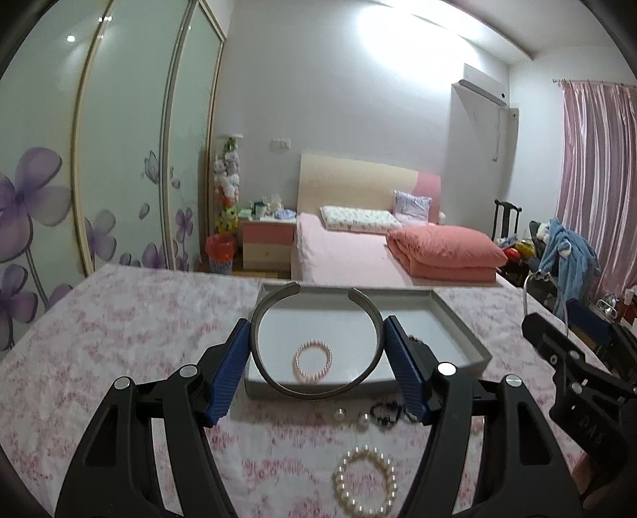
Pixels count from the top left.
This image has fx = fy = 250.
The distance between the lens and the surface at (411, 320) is 0.4 meters.
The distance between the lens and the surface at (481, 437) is 0.2 meters.
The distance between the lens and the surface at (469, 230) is 1.4 meters.
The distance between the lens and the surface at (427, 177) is 2.3 meters.
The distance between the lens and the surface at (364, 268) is 1.4 meters.
